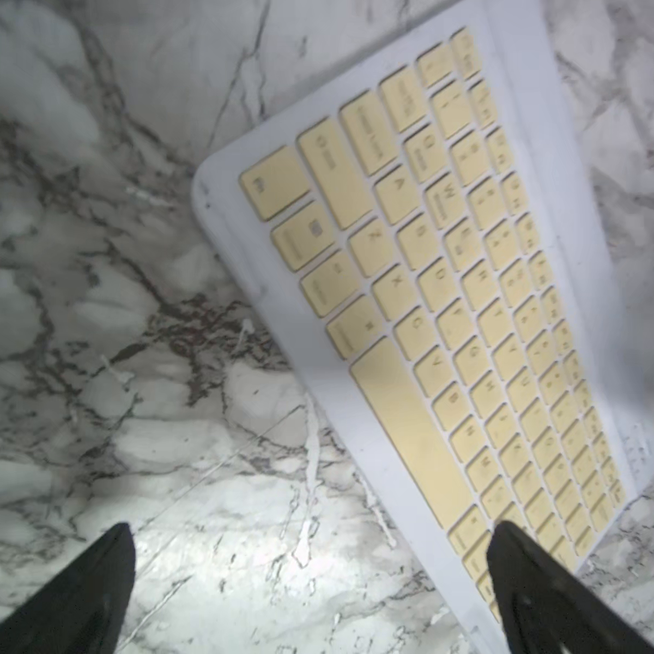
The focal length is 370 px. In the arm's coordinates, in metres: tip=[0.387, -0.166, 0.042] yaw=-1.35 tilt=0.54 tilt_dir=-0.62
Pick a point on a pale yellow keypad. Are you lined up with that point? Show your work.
Pale yellow keypad: pixel (274, 182)
Going straight down, the gripper lands at: (269, 483)
Gap right in the image ≈ 0.003 m
Gap up in the image ≈ 0.091 m
Image right, in the arm's axes = (cos(yaw), sin(yaw)) = (cos(-1.35), sin(-1.35)) = (0.219, -0.976)
Image up, in the arm's axes = (-sin(yaw), cos(yaw)) = (0.976, 0.219)
Move = gap right × image right + gap up × image up = 0.003 × (0.219, -0.976) + 0.091 × (0.976, 0.219) = (0.089, 0.017) m
Goal = tip + move = (0.387, -0.166) + (0.089, 0.017) = (0.476, -0.149) m
Length of the move = √(0.089² + 0.017²) = 0.091 m
Lined up (within 0.02 m)? 0.091 ≥ 0.02, so no
